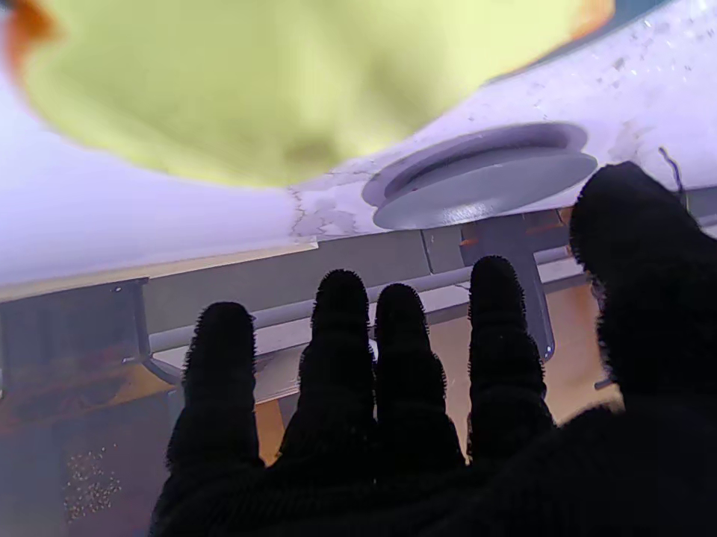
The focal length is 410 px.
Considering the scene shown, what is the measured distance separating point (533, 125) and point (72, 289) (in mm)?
443

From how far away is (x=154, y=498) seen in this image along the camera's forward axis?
0.408 meters

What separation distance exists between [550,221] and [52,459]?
2.148 ft

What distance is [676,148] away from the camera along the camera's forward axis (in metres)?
0.336

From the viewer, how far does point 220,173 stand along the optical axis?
138mm

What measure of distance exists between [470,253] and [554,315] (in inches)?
6.34

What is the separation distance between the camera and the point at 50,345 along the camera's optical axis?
41.7 centimetres

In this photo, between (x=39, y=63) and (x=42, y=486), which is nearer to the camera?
(x=39, y=63)

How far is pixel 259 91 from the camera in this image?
0.358 ft

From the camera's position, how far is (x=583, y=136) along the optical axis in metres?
0.270

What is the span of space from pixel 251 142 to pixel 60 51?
0.170 feet

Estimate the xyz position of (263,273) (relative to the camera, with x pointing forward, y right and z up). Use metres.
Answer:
(0.477, -0.106, -0.005)

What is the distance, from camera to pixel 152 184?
0.763ft

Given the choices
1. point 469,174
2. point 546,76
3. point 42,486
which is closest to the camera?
point 546,76

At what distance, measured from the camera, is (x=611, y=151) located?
31.0 centimetres

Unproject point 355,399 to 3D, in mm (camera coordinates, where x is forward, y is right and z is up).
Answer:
(105, 0, -34)

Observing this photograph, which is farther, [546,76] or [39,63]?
[546,76]

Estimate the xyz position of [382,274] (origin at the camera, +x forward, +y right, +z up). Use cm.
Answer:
(51.6, 3.2, -0.8)

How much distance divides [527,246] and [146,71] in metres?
0.574

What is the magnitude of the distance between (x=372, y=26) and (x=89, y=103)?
6.7cm

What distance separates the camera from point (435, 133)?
0.226 m

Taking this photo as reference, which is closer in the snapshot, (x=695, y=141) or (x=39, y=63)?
(x=39, y=63)

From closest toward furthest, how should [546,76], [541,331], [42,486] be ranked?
[546,76], [42,486], [541,331]
